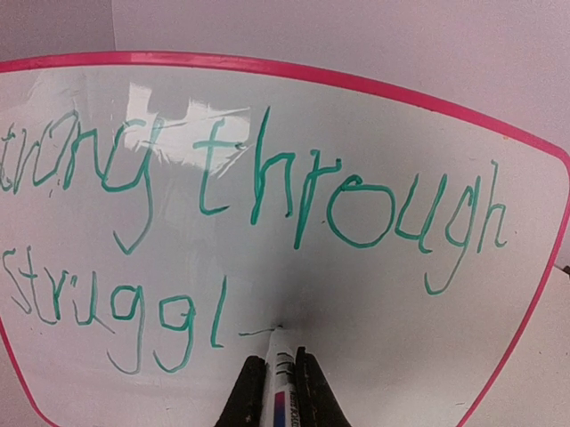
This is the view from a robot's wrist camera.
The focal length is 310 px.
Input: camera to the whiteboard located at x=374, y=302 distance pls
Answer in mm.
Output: 137 millimetres
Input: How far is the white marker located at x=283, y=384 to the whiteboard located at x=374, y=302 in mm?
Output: 77 millimetres
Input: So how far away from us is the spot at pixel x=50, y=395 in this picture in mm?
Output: 160 millimetres
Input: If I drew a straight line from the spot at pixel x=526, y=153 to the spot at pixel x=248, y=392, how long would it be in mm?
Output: 161 millimetres
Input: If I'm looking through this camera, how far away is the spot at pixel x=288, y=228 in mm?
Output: 126 millimetres
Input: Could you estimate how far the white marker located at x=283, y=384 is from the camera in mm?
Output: 74 millimetres
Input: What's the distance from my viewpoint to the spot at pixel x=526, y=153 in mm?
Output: 118 millimetres
